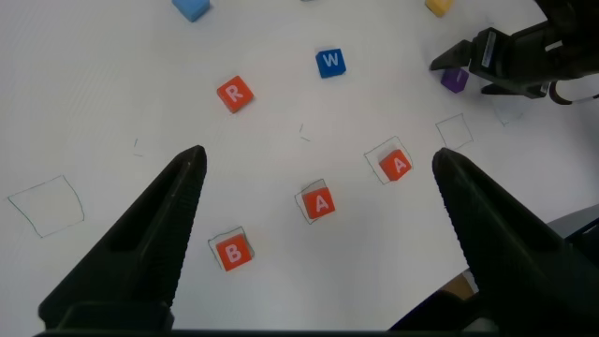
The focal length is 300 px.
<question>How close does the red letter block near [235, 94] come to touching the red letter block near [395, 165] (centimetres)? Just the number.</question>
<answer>18.0</answer>
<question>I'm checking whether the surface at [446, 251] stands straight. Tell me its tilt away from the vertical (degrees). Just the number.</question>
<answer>90</answer>
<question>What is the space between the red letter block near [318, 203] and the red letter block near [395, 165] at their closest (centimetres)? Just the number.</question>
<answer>8.2</answer>
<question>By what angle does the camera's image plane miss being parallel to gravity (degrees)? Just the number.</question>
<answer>73</answer>
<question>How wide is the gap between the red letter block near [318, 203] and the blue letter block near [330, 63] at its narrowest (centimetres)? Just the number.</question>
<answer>13.8</answer>
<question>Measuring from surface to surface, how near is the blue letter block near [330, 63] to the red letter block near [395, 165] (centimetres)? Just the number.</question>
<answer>11.8</answer>
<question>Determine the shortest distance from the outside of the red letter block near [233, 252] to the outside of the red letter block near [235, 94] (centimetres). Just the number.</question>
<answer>13.4</answer>
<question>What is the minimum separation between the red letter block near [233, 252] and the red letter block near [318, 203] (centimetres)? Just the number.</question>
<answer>7.6</answer>
